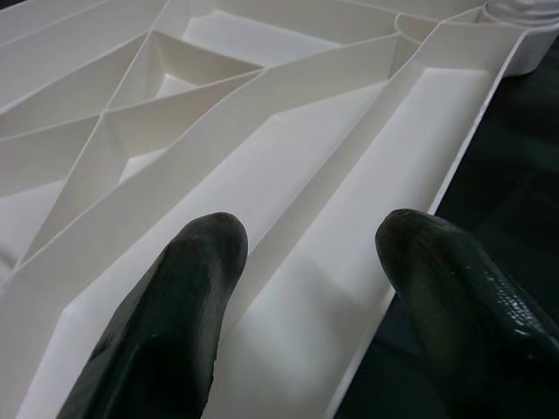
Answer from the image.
I'd like the distance from the camera to the spot at (317,341). Report lengths in inches. Digits only. Answer: 5.0
What's the depth to the spot at (33,401) (inches)? Digits only. Answer: 4.6
Give the depth of the spot at (244,124) relative to the camera. Report lengths in inches. Digits only. Answer: 7.8
Quick one: the spot at (38,405) or the spot at (185,22), which is farther out from the camera? Answer: spot at (185,22)
What's the straight distance from the spot at (66,357) over to the spot at (244,124) (inches)? Digits only. Answer: 5.3
